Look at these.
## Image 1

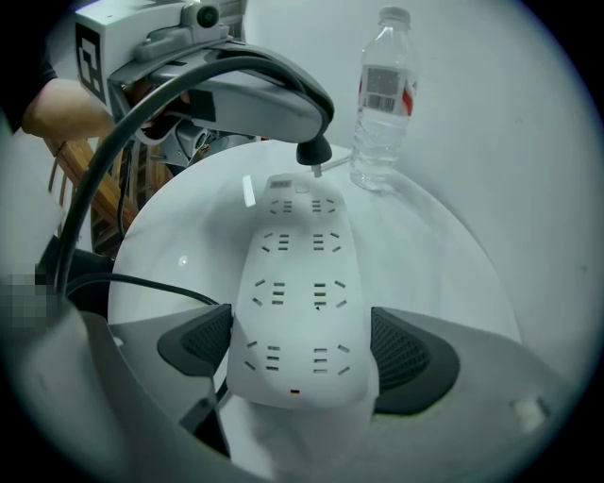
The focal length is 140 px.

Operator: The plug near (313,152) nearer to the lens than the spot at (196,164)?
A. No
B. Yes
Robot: B
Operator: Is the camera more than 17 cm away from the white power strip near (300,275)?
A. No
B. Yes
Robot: A
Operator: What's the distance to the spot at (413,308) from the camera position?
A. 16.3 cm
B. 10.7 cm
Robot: B
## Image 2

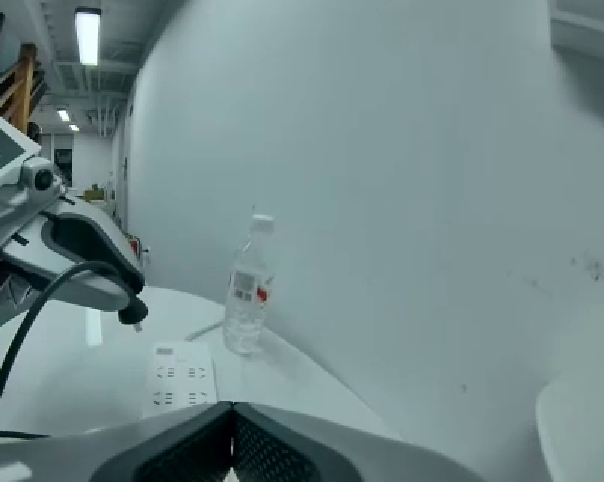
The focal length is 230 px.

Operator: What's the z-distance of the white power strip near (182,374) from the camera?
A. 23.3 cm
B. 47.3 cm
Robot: A
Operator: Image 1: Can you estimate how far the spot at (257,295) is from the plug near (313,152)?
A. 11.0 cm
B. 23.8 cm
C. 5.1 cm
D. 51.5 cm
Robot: A
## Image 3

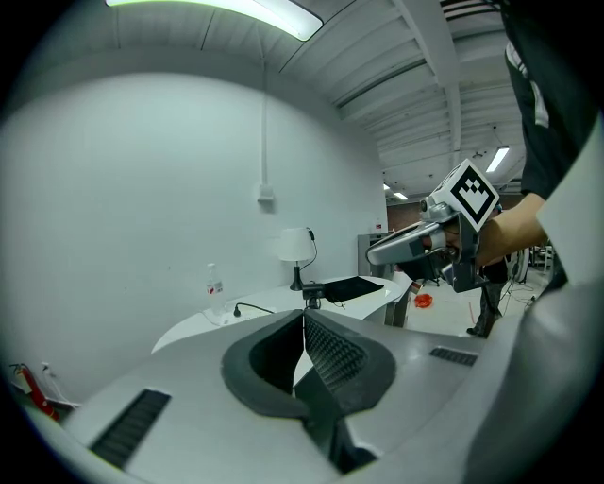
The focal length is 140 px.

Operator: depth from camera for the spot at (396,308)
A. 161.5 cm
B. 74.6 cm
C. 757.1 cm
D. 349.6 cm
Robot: A
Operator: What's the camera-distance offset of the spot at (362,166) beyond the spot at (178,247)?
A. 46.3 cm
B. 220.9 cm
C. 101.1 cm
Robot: C
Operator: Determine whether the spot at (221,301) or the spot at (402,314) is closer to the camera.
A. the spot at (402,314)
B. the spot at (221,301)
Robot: B
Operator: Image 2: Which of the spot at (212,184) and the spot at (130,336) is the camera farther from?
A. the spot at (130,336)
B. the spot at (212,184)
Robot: B
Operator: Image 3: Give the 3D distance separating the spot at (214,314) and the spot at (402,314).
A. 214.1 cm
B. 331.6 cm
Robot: A
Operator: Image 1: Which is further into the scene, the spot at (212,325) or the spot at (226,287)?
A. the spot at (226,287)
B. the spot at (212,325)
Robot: A
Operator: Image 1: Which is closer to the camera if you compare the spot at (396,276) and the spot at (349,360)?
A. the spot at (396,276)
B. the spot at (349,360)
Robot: B
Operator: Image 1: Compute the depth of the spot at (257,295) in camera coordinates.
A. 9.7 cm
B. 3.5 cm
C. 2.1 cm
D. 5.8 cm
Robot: A
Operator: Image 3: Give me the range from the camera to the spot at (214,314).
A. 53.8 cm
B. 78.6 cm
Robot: A
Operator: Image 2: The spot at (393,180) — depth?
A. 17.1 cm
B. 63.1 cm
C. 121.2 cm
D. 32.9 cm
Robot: D
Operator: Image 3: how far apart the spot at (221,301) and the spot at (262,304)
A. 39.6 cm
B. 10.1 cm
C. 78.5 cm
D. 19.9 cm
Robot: D
